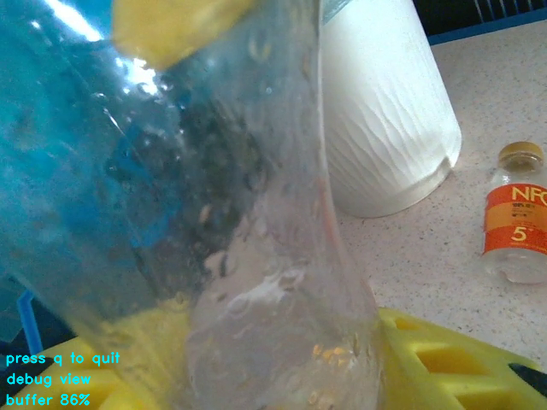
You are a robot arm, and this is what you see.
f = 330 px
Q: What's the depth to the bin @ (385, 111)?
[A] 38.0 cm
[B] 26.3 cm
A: A
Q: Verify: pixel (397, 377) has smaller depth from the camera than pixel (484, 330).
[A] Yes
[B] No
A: A
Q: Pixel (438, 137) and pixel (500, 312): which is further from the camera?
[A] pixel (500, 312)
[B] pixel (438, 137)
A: B
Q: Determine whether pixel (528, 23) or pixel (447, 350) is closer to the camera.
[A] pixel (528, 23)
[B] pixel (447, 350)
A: B
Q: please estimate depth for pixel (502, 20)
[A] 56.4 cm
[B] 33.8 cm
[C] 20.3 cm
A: A
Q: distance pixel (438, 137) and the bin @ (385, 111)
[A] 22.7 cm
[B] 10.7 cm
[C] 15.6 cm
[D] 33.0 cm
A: B
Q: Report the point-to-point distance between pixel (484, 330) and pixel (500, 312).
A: 2.3 cm.
